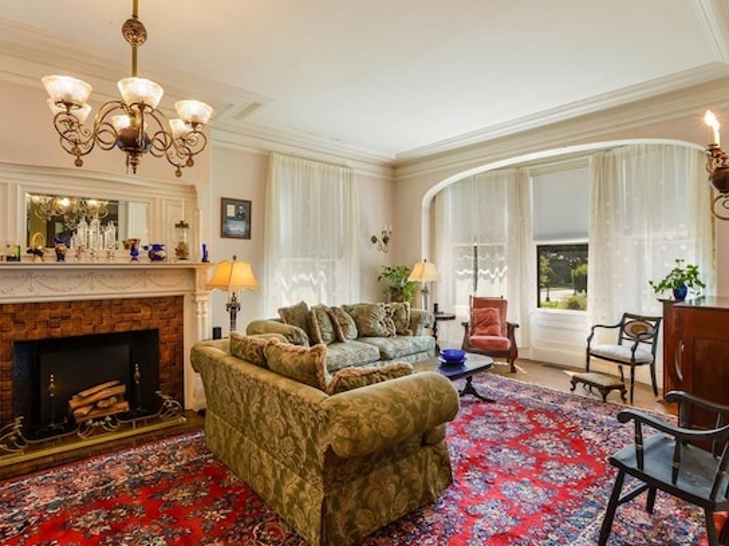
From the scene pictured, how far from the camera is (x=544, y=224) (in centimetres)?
620

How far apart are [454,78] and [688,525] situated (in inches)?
148

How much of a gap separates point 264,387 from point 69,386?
255 centimetres

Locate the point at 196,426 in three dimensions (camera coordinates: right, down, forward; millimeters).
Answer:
(-1591, 1448, 3844)

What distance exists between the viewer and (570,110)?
4750mm

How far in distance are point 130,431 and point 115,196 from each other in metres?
2.20

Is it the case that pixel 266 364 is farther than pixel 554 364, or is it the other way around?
pixel 554 364

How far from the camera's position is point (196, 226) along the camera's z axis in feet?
14.2

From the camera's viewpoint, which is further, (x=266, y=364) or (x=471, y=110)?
(x=471, y=110)

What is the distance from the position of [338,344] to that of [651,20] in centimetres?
414

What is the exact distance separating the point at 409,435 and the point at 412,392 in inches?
8.5

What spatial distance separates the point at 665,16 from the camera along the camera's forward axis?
3023 millimetres

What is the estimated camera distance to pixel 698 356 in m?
3.13

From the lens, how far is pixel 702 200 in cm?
466

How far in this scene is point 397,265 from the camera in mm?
7192

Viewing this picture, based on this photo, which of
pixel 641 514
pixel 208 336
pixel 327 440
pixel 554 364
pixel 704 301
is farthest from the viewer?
pixel 554 364

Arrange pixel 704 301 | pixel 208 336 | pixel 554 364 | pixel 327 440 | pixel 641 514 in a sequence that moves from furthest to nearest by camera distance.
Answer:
1. pixel 554 364
2. pixel 208 336
3. pixel 704 301
4. pixel 641 514
5. pixel 327 440

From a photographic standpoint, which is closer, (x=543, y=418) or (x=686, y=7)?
(x=686, y=7)

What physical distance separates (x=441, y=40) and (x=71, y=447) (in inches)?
175

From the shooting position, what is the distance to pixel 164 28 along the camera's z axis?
3000mm

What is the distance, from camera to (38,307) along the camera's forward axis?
137 inches

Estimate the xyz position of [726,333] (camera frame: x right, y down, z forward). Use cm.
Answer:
(254, 43, 300)

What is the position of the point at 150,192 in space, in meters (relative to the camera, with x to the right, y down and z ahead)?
(-2.18, -0.82, 4.10)
